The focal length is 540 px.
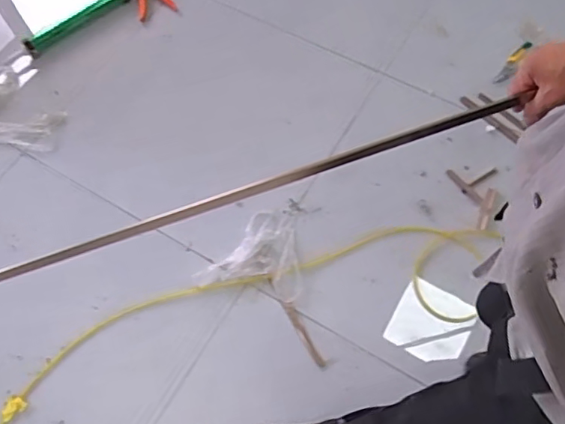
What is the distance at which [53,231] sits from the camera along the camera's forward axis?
154.8 cm

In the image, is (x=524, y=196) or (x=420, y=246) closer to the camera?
(x=524, y=196)

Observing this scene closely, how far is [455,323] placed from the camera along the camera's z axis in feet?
4.314

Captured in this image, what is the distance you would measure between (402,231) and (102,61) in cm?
108.3

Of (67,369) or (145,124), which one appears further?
(145,124)

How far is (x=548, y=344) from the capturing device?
34.7cm

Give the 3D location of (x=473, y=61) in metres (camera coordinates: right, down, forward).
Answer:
(0.599, -0.472, 1.684)

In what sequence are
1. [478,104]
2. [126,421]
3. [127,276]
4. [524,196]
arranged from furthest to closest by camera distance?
[478,104] > [127,276] > [126,421] > [524,196]

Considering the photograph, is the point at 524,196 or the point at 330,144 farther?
the point at 330,144

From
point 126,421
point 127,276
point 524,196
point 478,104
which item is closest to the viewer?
point 524,196

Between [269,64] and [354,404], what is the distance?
3.511 feet

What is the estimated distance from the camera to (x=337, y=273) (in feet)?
4.660

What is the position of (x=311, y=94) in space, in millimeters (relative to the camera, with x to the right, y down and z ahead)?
(90, -366, 1682)

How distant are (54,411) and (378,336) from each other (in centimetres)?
79.5

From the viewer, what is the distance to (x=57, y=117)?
1.656 m

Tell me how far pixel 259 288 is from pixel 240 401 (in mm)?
280

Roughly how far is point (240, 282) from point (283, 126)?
20.60 inches

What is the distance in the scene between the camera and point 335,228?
4.821ft

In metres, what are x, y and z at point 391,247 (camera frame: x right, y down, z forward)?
(0.292, 0.095, 1.443)

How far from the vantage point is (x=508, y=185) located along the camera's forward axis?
4.874 ft

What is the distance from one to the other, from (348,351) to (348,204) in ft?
1.316

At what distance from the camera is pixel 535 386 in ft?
1.471

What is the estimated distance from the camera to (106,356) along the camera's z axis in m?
1.326
